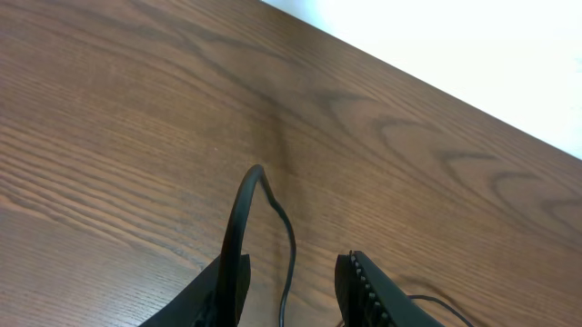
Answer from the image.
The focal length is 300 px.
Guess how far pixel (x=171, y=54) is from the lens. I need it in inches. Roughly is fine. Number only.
14

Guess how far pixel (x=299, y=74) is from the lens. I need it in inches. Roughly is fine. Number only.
16

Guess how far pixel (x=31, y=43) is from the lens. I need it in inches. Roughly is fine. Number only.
13

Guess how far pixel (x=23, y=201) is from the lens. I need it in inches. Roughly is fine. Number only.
12

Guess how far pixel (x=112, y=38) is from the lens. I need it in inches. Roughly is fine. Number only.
14

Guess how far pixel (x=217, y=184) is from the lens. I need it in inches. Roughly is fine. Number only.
14

